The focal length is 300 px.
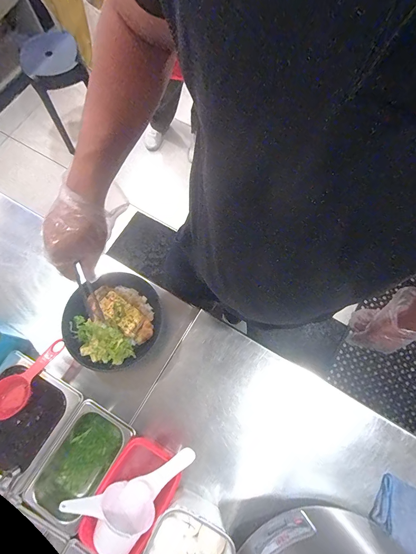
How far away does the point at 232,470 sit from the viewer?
550mm

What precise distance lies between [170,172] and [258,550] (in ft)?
5.707

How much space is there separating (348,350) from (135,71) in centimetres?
147.3

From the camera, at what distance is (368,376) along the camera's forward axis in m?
1.422

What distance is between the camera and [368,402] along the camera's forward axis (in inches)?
53.59

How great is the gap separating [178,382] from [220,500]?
8.30 inches

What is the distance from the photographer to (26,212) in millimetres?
706

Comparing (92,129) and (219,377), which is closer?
(92,129)

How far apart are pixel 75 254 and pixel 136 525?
435 millimetres

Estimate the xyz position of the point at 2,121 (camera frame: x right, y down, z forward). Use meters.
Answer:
(-1.372, -1.041, 1.991)

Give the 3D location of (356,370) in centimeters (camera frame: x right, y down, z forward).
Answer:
(71.3, 44.7, 143.2)

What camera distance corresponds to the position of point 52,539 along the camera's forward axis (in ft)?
1.541

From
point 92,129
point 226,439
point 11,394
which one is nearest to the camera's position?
point 92,129

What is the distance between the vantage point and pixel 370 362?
144.8 cm

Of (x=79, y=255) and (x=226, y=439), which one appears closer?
(x=79, y=255)

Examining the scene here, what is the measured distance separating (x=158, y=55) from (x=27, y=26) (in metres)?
2.298

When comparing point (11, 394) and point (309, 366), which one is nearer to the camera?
point (11, 394)

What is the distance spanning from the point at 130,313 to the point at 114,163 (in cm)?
27.2

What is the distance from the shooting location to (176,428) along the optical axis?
57.5 cm

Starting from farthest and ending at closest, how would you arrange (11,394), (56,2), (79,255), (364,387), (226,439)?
(56,2), (364,387), (226,439), (11,394), (79,255)

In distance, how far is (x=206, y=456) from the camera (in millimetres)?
559

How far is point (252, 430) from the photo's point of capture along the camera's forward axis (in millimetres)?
585

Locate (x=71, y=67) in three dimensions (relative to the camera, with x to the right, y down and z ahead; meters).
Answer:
(-0.649, -0.994, 1.414)
